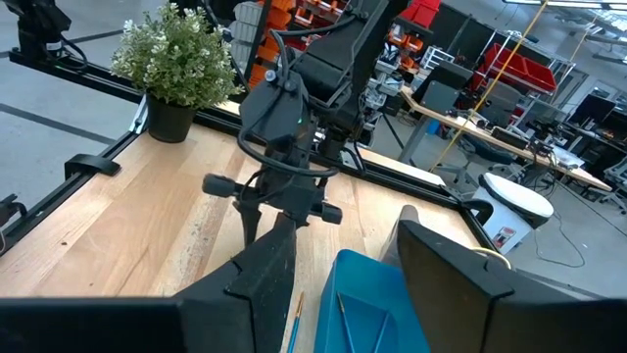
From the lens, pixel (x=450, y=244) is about 0.08m away.
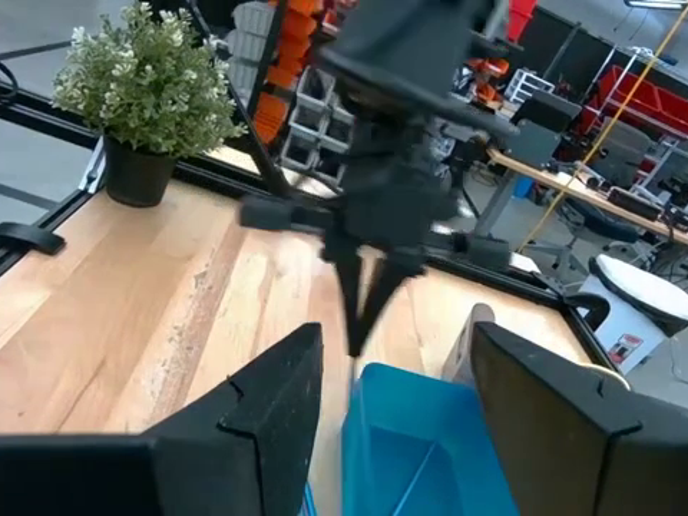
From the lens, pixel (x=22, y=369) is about 0.34m away.
